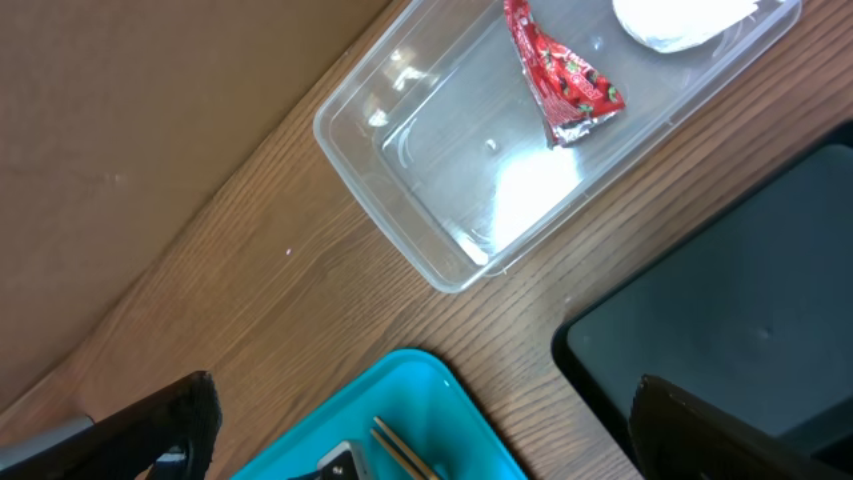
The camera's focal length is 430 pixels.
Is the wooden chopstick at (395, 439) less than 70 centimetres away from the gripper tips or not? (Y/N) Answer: Y
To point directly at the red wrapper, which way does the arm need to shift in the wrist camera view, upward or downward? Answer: Up
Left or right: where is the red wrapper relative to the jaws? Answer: Right
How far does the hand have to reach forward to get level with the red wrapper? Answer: Approximately 30.3 centimetres
